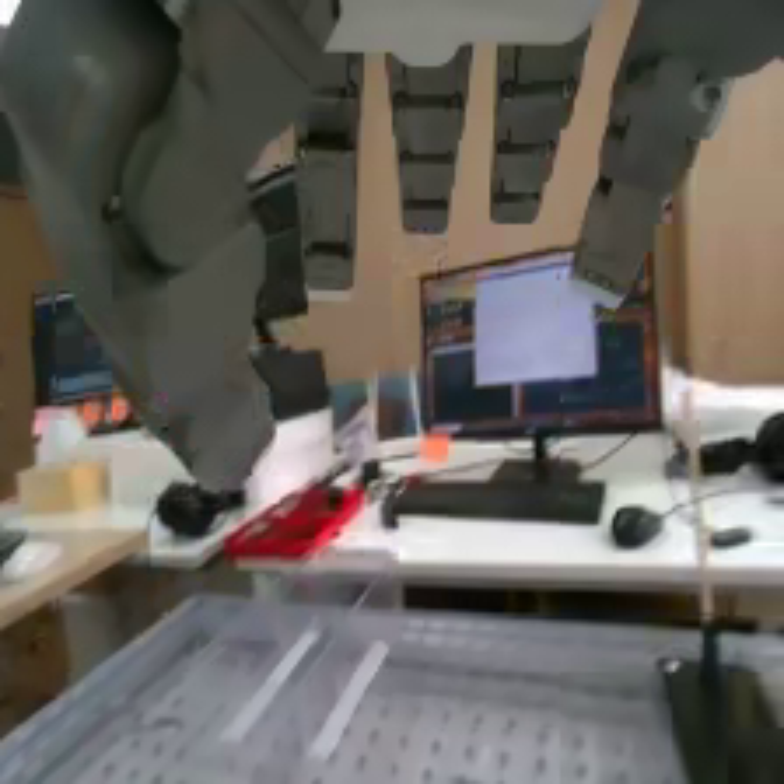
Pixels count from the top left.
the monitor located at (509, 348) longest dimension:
0.511 metres
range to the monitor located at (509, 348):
1.113 metres
